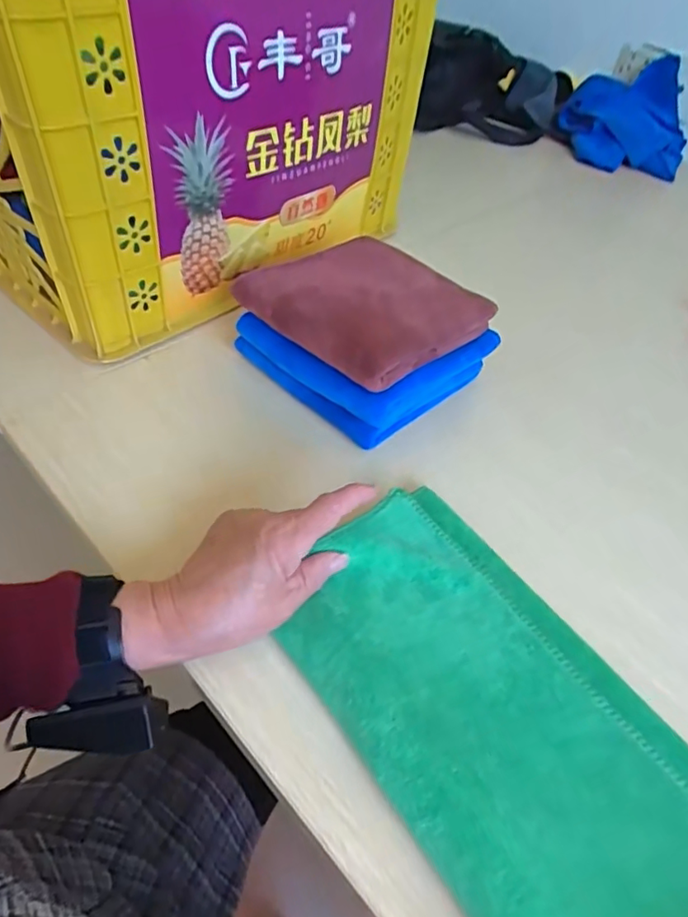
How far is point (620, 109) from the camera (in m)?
0.95
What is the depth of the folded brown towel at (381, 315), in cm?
49.4
